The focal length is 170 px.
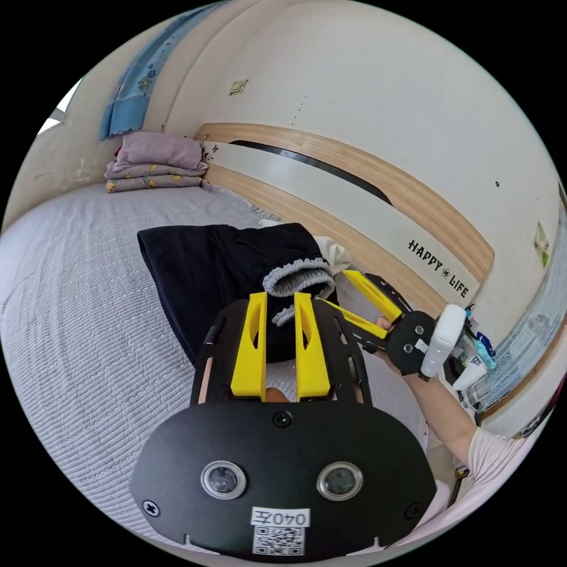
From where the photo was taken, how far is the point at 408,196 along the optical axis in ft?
1.86

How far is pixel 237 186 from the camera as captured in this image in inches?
38.44

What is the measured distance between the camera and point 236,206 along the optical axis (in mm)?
956

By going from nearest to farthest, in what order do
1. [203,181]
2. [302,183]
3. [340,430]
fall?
[340,430] → [302,183] → [203,181]

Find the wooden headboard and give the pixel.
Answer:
[366, 195]

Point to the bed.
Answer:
(71, 307)

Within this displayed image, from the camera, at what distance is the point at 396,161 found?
53.9 centimetres

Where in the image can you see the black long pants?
(218, 277)

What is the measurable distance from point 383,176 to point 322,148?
0.35 metres

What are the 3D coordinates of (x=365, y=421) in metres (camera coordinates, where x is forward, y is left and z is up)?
(0.044, -0.028, -0.047)

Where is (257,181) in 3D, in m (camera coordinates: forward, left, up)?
(0.900, 0.175, 0.672)

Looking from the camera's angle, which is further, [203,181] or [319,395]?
[203,181]

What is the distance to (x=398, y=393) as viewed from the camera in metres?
0.40

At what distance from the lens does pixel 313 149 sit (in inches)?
27.80

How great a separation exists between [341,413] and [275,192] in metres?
1.02

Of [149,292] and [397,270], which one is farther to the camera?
[397,270]

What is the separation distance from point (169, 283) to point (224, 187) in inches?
40.63

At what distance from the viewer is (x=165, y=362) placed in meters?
0.26

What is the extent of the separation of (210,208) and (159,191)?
1.556 feet

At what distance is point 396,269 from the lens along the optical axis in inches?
26.36
